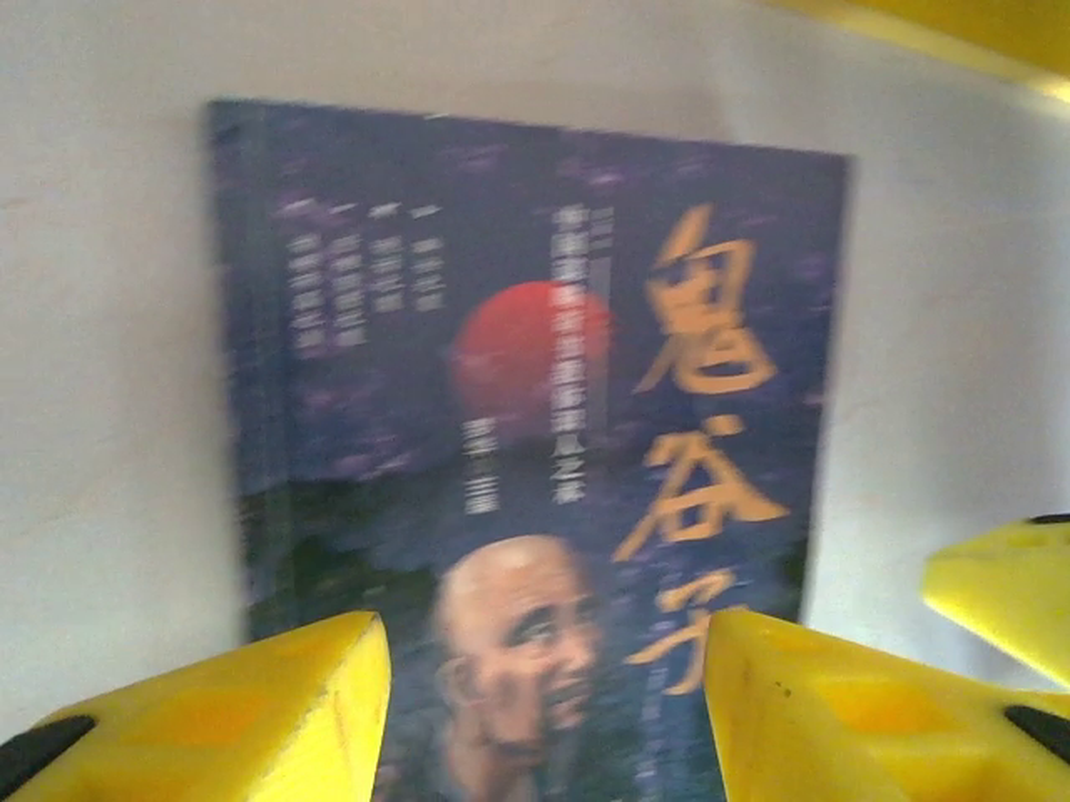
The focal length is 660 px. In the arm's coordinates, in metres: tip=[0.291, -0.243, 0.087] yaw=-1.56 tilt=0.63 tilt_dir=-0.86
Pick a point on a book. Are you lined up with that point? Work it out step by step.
Book: at (529, 351)
Where the gripper would land if lowered vertically: (422, 550)
Gap right in the image ≈ 0.023 m
Gap up in the image ≈ 0.042 m
Image right, in the arm's axes = (cos(yaw), sin(yaw)) = (cos(-1.56), sin(-1.56)) = (0.011, -1.000)
Image up, in the arm's axes = (-sin(yaw), cos(yaw)) = (1.000, 0.011)
Move = gap right × image right + gap up × image up = 0.023 × (0.011, -1.000) + 0.042 × (1.000, 0.011) = (0.042, -0.023) m
Target = tip + move = (0.291, -0.243) + (0.042, -0.023) = (0.333, -0.266) m
Distance to move = √(0.042² + (-0.023)²) = 0.048 m
Lined up (within 0.02 m)? 0.048 ≥ 0.02, so no
